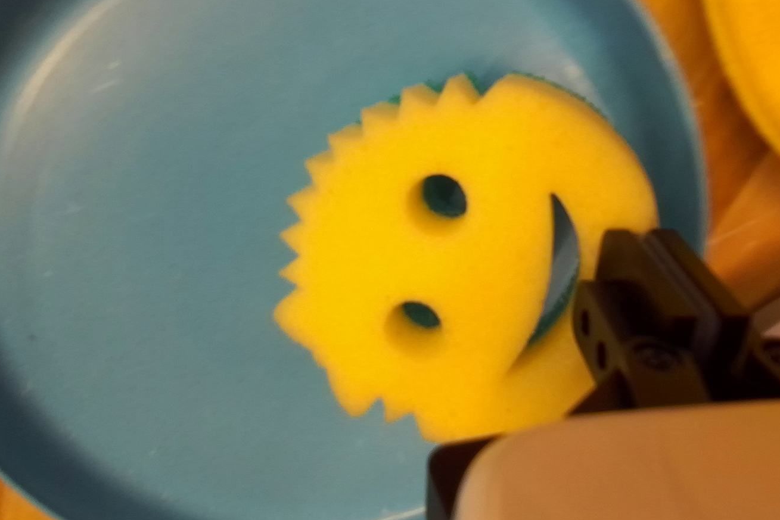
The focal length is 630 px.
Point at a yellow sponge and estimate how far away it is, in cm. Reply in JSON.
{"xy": [418, 271], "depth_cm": 16.6}
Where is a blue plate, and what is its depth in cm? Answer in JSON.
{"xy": [124, 97], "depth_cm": 18.9}
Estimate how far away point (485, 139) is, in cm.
15.4
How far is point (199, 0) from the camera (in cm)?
17.8
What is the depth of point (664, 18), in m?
0.191
